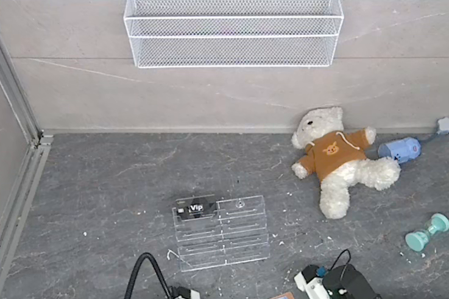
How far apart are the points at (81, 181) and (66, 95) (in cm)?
23.9
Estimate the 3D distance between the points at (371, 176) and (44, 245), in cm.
75.8
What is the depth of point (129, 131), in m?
1.252
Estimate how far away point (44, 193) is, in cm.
110.1
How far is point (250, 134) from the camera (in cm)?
123.5
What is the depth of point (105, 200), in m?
1.090
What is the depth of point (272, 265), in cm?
97.6
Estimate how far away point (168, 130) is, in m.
1.251
